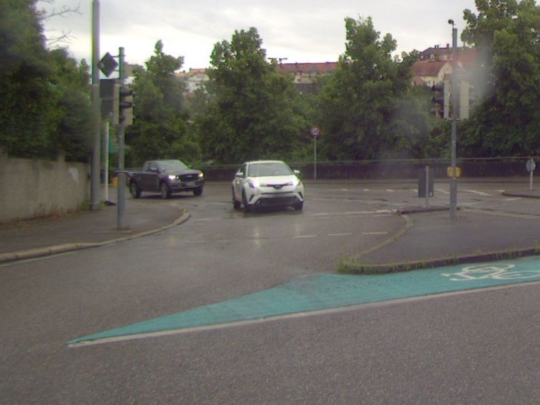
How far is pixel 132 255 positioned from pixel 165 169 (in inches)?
931

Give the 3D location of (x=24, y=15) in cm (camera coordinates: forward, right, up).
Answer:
(1653, -543, 412)

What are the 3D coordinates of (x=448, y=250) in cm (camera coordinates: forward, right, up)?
(862, 232, -63)

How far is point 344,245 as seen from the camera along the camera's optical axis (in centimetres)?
1063

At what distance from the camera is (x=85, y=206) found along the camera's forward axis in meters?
21.9

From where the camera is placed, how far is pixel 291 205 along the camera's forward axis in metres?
20.4

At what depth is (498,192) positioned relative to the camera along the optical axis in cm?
2052

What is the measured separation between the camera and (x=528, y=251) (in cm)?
891

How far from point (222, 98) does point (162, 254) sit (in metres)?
36.4

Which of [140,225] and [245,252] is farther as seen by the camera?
[140,225]

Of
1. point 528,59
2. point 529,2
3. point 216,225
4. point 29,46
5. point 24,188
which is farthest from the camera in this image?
point 529,2

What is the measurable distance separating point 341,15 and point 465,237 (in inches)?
1241

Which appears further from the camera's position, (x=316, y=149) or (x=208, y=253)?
(x=316, y=149)

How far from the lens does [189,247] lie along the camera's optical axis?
1153cm

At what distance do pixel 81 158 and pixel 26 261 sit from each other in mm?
12147

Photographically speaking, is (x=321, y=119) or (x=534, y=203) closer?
(x=534, y=203)

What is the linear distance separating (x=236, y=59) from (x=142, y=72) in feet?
31.4

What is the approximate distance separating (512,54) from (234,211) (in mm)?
17626

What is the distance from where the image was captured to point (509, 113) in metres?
33.4

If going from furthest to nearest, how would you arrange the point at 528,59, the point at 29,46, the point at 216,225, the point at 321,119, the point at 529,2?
the point at 321,119 → the point at 529,2 → the point at 528,59 → the point at 29,46 → the point at 216,225

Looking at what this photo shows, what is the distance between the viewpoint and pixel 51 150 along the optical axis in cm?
1988

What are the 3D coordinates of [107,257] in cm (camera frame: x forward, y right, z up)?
(1094, -233, -75)

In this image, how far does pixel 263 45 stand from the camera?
1825 inches
